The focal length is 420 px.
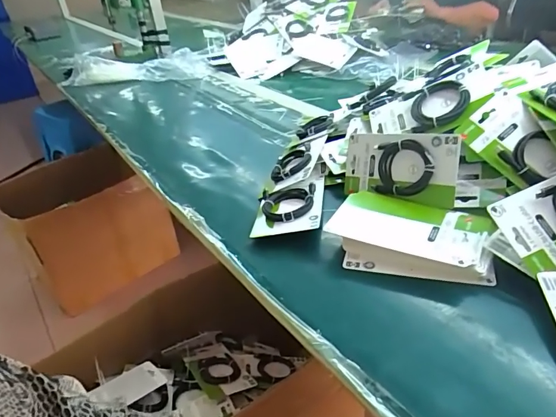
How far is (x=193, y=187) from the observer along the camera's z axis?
0.77 metres

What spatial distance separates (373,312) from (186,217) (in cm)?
34.2

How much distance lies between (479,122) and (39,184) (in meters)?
1.53

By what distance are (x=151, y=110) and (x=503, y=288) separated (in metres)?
1.02

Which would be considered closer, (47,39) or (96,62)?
(96,62)

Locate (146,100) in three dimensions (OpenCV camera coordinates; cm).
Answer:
(-38.7, -31.6, 124.7)

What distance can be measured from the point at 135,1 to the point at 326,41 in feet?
2.32

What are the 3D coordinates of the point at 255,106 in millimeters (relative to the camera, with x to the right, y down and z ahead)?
(-57, -262, 1077)

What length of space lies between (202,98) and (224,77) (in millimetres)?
207

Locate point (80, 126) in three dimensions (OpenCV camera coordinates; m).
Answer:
(-0.773, -0.320, 1.665)

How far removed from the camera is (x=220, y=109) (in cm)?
109.5

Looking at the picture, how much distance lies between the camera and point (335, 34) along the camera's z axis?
4.506ft

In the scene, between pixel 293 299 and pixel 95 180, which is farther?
pixel 95 180

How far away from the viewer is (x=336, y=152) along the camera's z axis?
0.75 metres

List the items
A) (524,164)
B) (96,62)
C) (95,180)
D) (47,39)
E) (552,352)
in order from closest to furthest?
(552,352) → (524,164) → (96,62) → (95,180) → (47,39)

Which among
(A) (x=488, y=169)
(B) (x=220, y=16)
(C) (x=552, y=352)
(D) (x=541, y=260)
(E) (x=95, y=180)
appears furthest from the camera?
(B) (x=220, y=16)

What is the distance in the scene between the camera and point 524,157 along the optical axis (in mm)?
530

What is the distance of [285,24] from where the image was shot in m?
1.53

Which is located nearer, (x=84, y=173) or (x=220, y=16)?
(x=84, y=173)

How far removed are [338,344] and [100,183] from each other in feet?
4.51

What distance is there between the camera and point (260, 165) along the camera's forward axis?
104.2 cm

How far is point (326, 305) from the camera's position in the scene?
496mm

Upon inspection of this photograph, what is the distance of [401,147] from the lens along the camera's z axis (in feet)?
2.00
